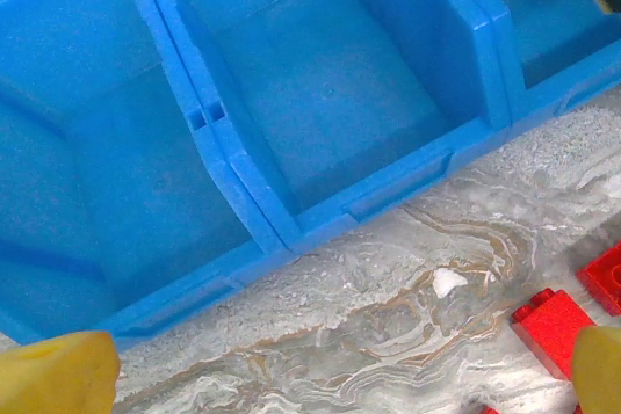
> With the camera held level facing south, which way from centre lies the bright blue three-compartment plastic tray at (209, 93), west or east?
east
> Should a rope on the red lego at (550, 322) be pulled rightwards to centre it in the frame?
no
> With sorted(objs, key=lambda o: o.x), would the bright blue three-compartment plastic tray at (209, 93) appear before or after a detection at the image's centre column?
before
